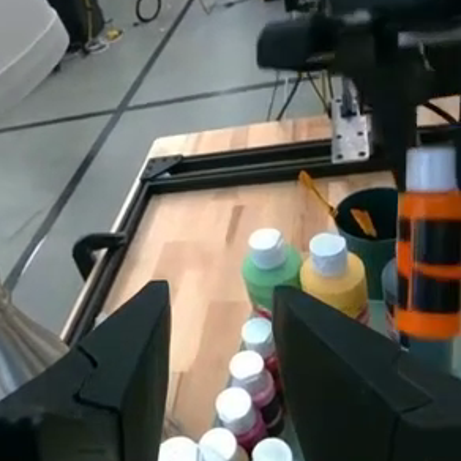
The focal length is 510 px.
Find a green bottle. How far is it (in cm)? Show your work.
Location: (270, 270)
Opposite edges: (271, 229), (271, 310)
Apparent size = 310 - 229 = 81 px
Real size: about 6.7 cm
Depth = focal length * real size / apparent size = 510 * 6.7 / 81 = 42.2 cm
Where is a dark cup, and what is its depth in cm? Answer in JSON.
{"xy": [376, 201], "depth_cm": 50.6}
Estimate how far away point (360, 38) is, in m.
0.268
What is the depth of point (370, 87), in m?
0.273
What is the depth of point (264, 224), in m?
0.683
